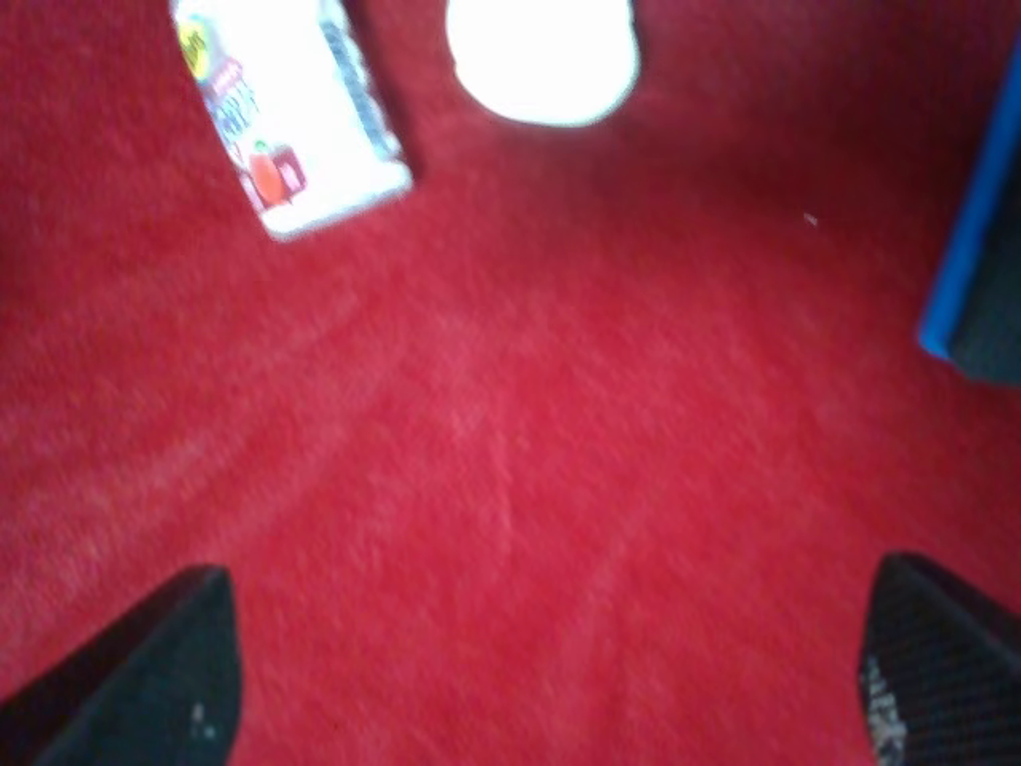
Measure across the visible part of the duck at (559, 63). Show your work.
Physical size ≈ 4.7 cm
Edge pixels: (455, 63), (640, 63)
Apparent size = 640 - 455 = 185 px
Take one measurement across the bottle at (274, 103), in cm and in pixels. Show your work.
Physical size ≈ 4.0 cm
Edge pixels: (216, 127), (365, 66)
Apparent size = sqrt((365 - 216)^2 + (127 - 66)^2) = 161 px
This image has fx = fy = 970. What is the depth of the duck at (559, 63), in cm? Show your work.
Depth = focal length * physical size / apparent size = 970 * 4.7 / 185 = 24.6 cm
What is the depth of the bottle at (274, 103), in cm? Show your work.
Depth = focal length * physical size / apparent size = 970 * 4.0 / 161 = 24.1 cm
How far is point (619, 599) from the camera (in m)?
0.301
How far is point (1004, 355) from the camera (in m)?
0.274
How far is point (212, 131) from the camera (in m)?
0.259
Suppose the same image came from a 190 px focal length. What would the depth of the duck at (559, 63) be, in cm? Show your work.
Depth = focal length * physical size / apparent size = 190 * 4.7 / 185 = 4.8 cm
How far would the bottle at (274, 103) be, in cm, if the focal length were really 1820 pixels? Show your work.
Depth = focal length * physical size / apparent size = 1820 * 4.0 / 161 = 45.2 cm
